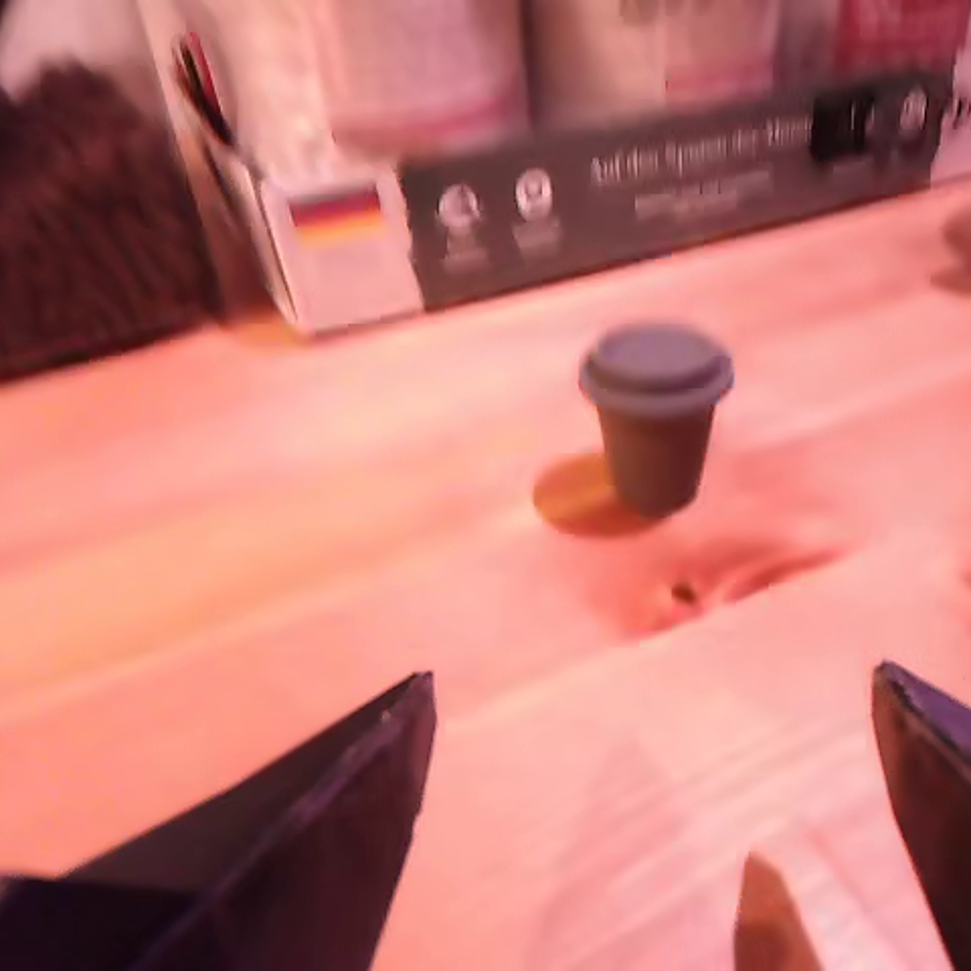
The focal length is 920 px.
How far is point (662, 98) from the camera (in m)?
0.301
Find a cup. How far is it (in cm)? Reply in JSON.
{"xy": [654, 383], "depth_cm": 19.6}
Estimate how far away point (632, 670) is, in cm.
18.6
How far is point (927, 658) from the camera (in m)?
0.186
